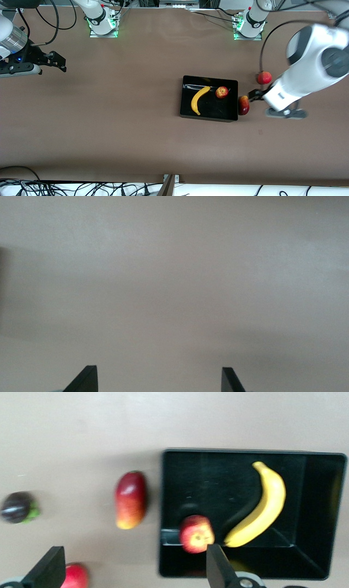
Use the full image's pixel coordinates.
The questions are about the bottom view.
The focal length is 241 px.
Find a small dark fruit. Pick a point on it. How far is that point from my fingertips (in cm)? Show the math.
Where the fingertips would meet: at (137, 550), depth ≈ 16.4 cm
Small dark fruit: at (18, 507), depth ≈ 47.0 cm
Forward = object depth - fingertip depth = 47.0 - 16.4 = 30.6 cm
Right of the fingertips ≈ -25.4 cm
Down from the fingertips ≈ 3.2 cm
Straight-line distance = √(forward² + right² + down²) = √(30.6² + (-25.4)² + 3.2²) = 39.9 cm
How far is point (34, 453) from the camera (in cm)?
50.4
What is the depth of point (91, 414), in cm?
49.1
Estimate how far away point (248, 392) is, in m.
0.484
